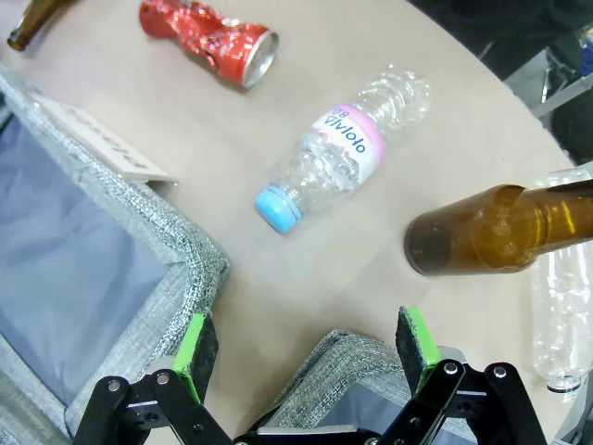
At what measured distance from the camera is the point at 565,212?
128 mm

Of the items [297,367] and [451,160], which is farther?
[451,160]

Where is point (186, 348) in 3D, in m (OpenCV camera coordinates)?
(-0.041, 0.044, 0.115)

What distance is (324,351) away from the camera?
0.232 metres

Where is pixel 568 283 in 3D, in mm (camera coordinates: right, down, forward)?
(311, 62, 294)

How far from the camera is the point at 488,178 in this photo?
0.955 ft

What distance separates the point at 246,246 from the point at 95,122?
0.163m

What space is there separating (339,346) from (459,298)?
0.415 feet

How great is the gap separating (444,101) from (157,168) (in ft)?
0.883

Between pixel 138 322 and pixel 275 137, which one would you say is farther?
pixel 275 137

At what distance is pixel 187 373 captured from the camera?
0.103 m

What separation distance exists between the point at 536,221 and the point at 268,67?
23.9 cm

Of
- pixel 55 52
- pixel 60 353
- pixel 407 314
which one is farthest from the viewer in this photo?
pixel 55 52

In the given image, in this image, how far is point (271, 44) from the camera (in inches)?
9.82

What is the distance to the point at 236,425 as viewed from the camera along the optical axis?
23.3cm

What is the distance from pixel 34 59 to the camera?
242 millimetres

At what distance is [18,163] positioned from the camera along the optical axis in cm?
22.2
